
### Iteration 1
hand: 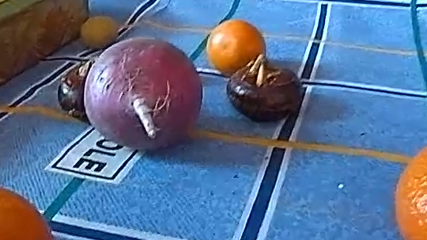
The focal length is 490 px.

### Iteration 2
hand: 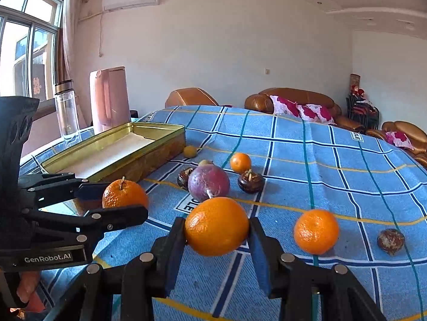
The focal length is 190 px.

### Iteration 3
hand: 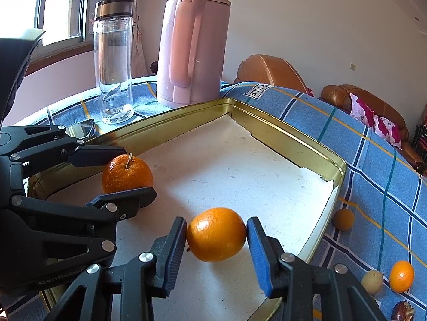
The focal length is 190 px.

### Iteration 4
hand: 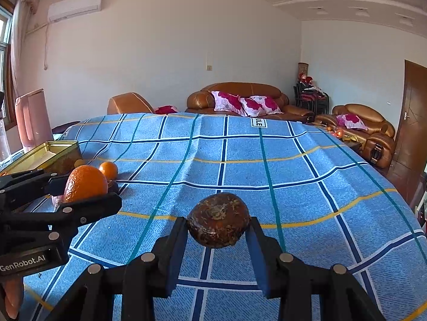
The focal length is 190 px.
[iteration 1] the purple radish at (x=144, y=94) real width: 5 centimeters
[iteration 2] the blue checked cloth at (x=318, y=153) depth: 37 centimeters
